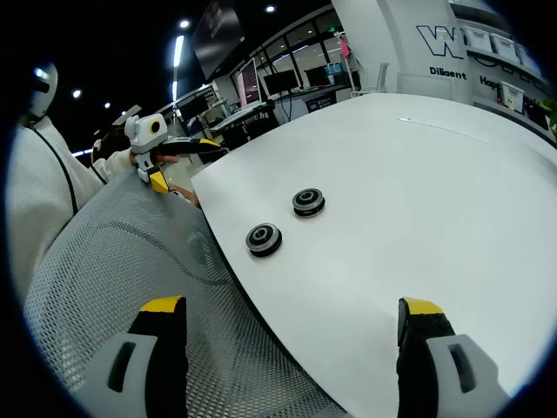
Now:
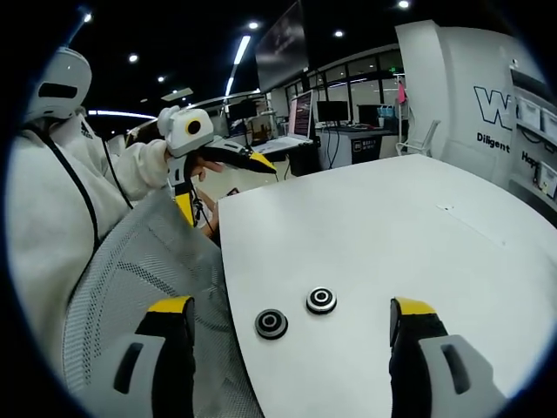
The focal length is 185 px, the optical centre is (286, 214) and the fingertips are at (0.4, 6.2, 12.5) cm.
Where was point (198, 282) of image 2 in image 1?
[182, 232]
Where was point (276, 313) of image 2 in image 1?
[266, 225]
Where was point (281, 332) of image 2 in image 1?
[275, 243]
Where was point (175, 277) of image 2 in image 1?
[157, 230]
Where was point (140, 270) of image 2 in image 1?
[121, 225]
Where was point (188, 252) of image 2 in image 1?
[167, 212]
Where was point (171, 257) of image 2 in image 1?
[150, 217]
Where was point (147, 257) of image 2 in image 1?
[127, 217]
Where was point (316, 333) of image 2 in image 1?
[310, 236]
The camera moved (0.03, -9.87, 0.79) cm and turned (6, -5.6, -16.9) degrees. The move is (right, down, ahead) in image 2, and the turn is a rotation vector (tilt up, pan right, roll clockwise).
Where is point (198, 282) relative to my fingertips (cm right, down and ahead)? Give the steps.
In image 1: (182, 232)
Lens distortion: too large to triangulate
Estimated depth ~ 28.3 cm
Right of the camera ~ -15.4 cm
Down from the camera ~ 11.9 cm
Offset = (right, down, depth) - fingertips = (-15.4, 11.9, 28.3) - (0.4, 6.2, 12.5) = (-15.8, 5.7, 15.8) cm
If I closed now, would that point be between the fingertips? no
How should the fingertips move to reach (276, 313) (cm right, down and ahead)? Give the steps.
In image 1: (266, 225)
Lens distortion: too large to triangulate
Estimated depth ~ 22.7 cm
Right of the camera ~ -1.4 cm
Down from the camera ~ 13.4 cm
Offset = (right, down, depth) - fingertips = (-1.4, 13.4, 22.7) - (0.4, 6.2, 12.5) = (-1.8, 7.2, 10.2) cm
If I closed now, would that point be between the fingertips? no
